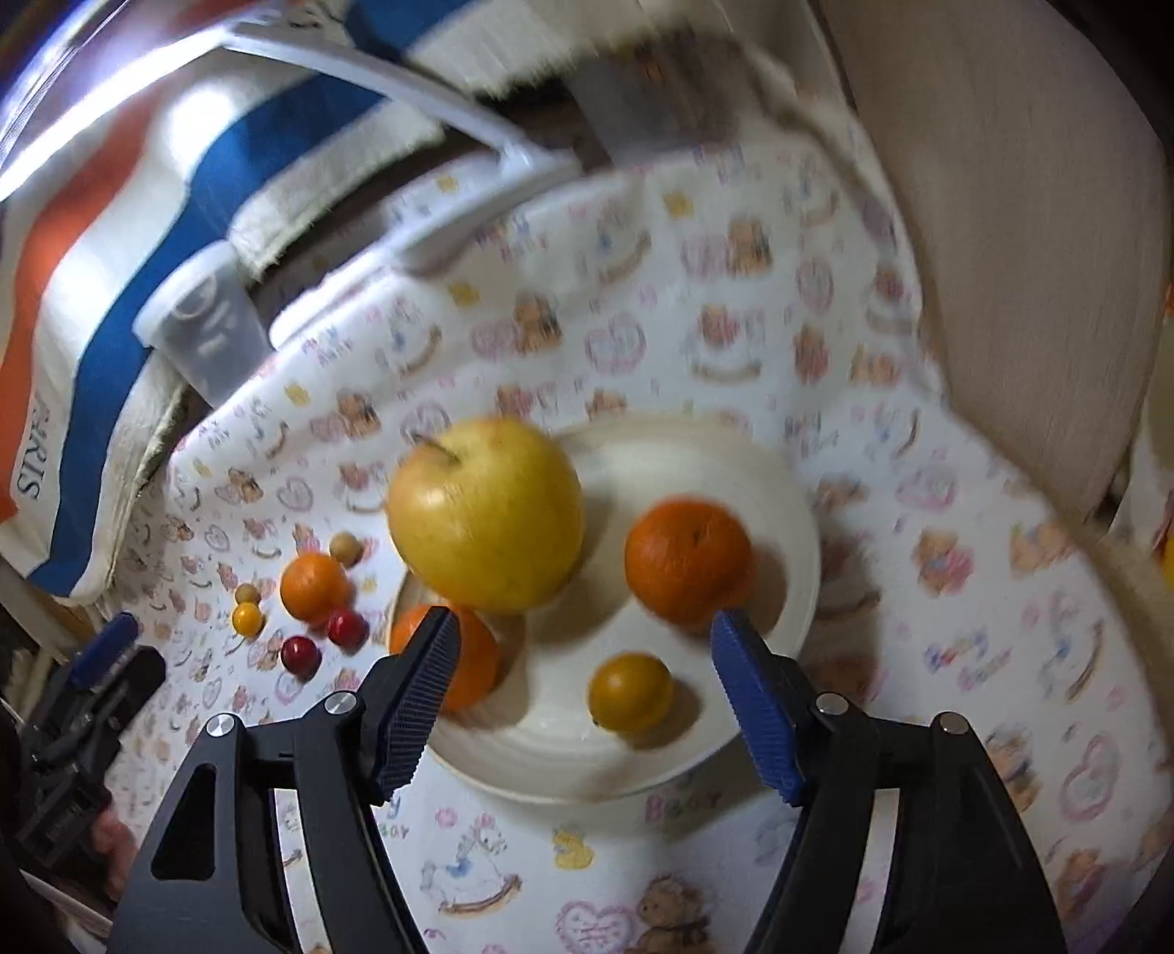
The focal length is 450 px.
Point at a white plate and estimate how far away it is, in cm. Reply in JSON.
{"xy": [532, 743], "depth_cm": 15.4}
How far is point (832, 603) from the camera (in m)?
0.16
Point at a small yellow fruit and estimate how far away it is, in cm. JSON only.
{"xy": [629, 693], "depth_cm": 13.3}
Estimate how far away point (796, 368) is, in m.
0.23
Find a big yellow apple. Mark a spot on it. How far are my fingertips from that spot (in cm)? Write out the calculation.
Where the fingertips would meet: at (590, 619), depth ≈ 12.9 cm
Big yellow apple: at (483, 508), depth ≈ 16.3 cm
Forward = object depth - fingertip depth = 16.3 - 12.9 = 3.4 cm
Right of the fingertips ≈ -3.9 cm
Down from the fingertips ≈ -3.2 cm
Straight-line distance = √(forward² + right² + down²) = √(3.4² + (-3.9)² + (-3.2)²) = 6.1 cm
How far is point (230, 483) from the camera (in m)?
0.28
